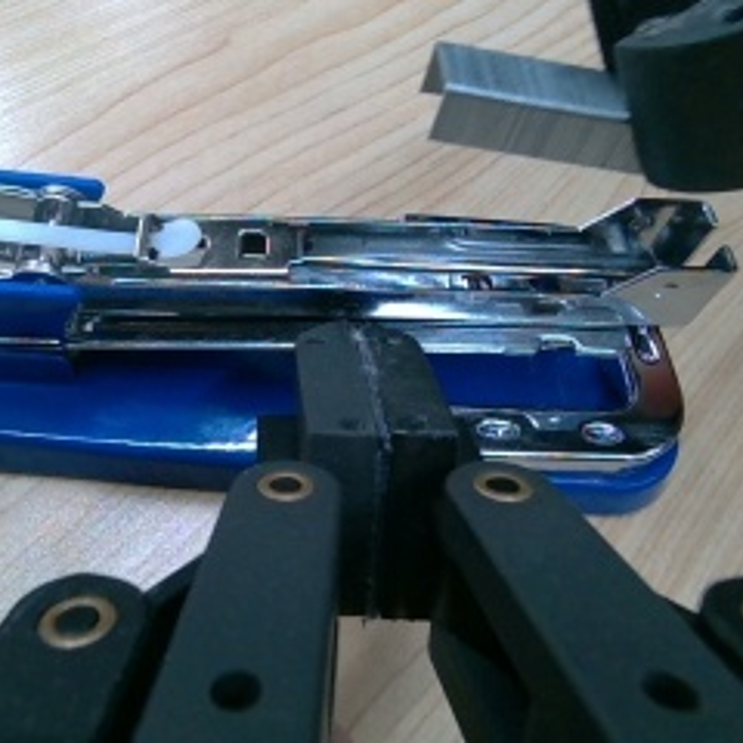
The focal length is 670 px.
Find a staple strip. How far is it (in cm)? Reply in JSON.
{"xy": [524, 100], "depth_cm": 8.6}
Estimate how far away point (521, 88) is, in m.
0.088
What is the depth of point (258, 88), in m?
0.183
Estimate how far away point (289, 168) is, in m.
0.165
